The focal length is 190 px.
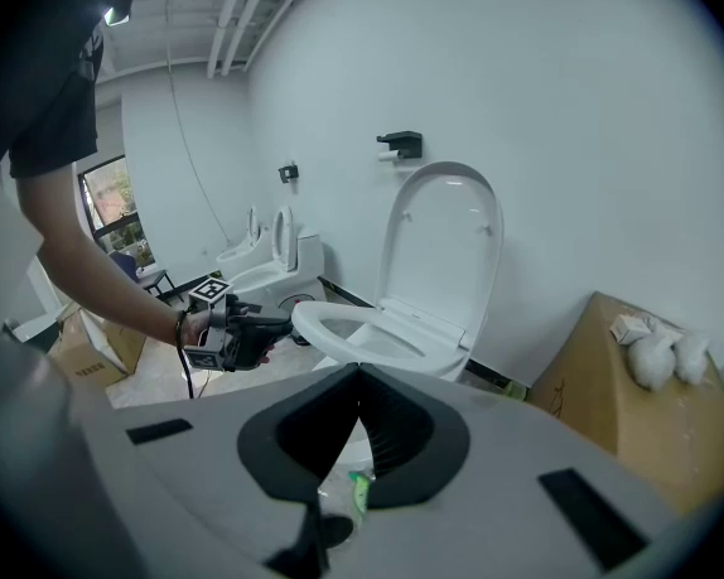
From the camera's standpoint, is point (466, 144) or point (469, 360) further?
point (469, 360)

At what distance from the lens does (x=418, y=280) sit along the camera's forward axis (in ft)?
2.185

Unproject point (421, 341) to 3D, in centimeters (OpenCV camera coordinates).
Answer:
(20.1, 17.6, 62.2)

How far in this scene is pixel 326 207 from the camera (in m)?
1.329

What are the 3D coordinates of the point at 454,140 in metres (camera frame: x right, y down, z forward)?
(0.354, -0.553, 0.553)

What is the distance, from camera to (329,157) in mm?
1073

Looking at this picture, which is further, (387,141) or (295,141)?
(295,141)

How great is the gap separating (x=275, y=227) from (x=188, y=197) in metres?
1.708

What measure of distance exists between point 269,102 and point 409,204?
2.097 metres

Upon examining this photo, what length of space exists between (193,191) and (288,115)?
1639mm

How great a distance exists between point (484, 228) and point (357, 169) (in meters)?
0.804

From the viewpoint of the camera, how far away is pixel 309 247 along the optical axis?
1269mm

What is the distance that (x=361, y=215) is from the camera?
109.8 centimetres

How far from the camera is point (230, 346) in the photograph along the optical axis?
0.276 metres

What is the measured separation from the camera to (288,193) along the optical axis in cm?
169.6

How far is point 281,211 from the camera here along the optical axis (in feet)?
4.022

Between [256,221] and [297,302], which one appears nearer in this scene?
[297,302]

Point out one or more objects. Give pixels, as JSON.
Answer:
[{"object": "seat", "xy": [358, 323]}]
